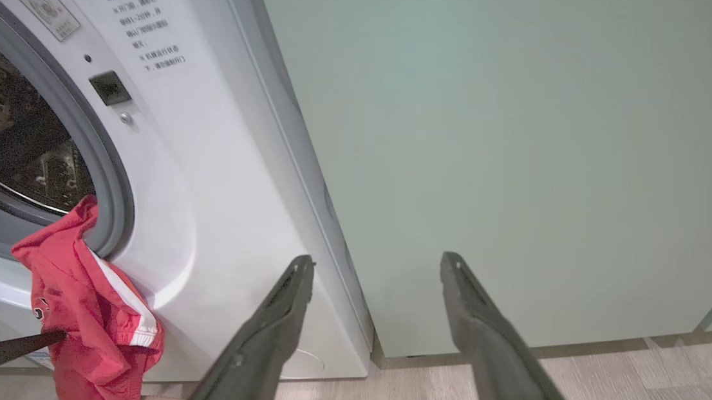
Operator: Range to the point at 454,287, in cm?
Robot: approximately 8.1 cm
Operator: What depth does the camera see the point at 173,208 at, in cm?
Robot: approximately 30.5 cm
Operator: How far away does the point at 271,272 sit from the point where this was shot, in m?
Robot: approximately 0.322 m
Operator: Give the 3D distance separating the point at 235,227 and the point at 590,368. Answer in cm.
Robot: approximately 52.2 cm
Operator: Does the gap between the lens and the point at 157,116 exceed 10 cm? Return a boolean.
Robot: true
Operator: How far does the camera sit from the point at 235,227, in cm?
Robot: approximately 28.5 cm
